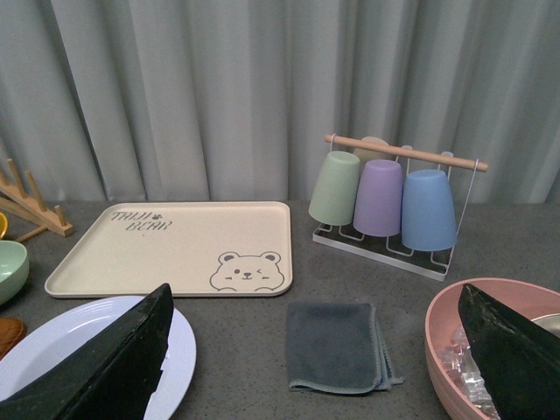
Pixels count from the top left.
How far away does the surface at (525, 136) sit from the point where this was shot, in millimetres? Answer in JSON.
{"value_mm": 724}
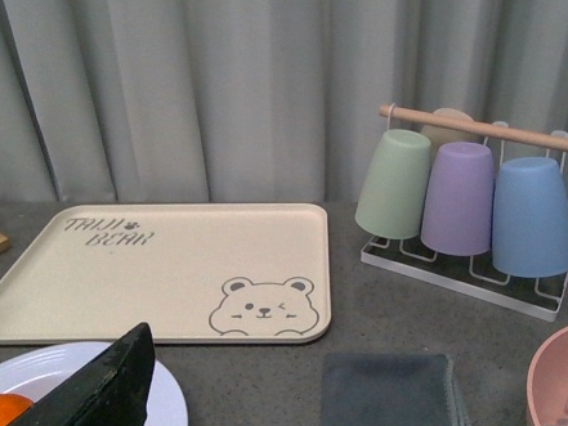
How far away does the plate near (162, 420) sit from the point where this was shot, in millimetres? Answer in JSON.
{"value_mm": 406}
